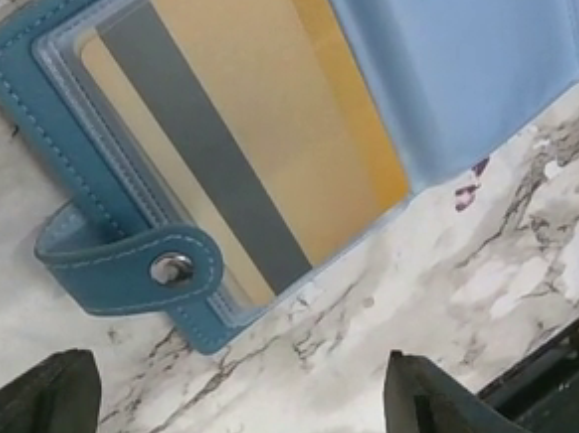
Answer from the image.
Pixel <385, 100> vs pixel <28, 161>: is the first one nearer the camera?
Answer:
No
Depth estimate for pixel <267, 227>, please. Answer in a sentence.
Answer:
Pixel <267, 227> is at a depth of 20.2 cm.
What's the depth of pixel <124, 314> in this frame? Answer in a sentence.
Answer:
From the viewpoint of this photo, pixel <124, 314> is 18.7 cm away.
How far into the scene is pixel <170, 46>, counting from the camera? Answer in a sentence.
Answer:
The scene depth at pixel <170, 46> is 17.1 cm.
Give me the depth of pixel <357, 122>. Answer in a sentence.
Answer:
The distance between the lens and pixel <357, 122> is 20.2 cm.
